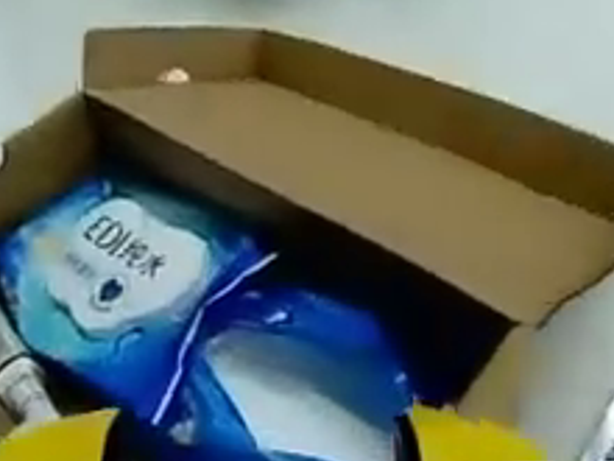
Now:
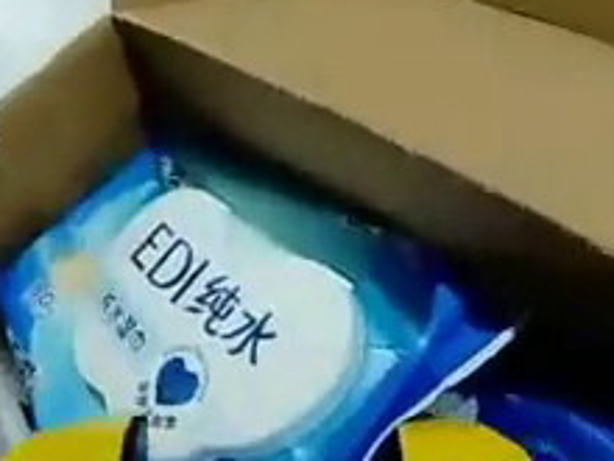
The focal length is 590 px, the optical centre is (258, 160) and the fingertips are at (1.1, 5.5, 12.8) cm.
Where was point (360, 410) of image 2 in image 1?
[202, 293]
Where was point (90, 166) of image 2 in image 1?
[60, 182]
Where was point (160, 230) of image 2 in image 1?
[103, 219]
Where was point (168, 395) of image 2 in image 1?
[106, 297]
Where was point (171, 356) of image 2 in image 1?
[108, 279]
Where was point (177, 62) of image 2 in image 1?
[122, 124]
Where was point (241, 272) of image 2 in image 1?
[149, 237]
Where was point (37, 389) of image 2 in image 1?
[21, 311]
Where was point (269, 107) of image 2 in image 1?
[178, 156]
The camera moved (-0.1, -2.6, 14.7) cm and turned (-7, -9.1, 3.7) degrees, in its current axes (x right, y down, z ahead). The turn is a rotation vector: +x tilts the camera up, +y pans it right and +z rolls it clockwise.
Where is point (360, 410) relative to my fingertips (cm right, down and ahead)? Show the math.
Same point in image 1: (202, 293)
Lens distortion: significant, but it mostly cancels in the depth
With the camera's turn undone = (202, 293) rotated by (7, 9.1, -3.7) degrees = (302, 219)
Shift in y = 219 − 410 = -191 px
Pixels from centre = 219 − 160 = 59 px
Depth = (focal length × move down − pixels from centre × move ahead) / shift = (590 × (-2.6) − 59 × 14.7) / (-191) = (-1534 − 867.3) / (-191) = -2401.3 / (-191) = 12.6 cm
Right of the camera ≈ 2.3 cm
Down from the camera ≈ 5.8 cm
From the fingertips = (right, down, depth) − fingertips = (2.3, 5.8, 12.6) − (1.1, 5.5, 12.8) = (1.2, 0.3, -0.2) cm
If I closed now, would that point be between the fingertips? yes
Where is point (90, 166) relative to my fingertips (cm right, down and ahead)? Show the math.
Same point in image 1: (60, 182)
Lens distortion: too large to triangulate
Depth ≈ 22.8 cm
Right of the camera ≈ -6.7 cm
Down from the camera ≈ 0.2 cm
From the fingertips = (right, down, depth) − fingertips = (-6.7, 0.2, 22.8) − (1.1, 5.5, 12.8) = (-7.8, -5.3, 10.0) cm
If I closed now, would that point be between the fingertips? no
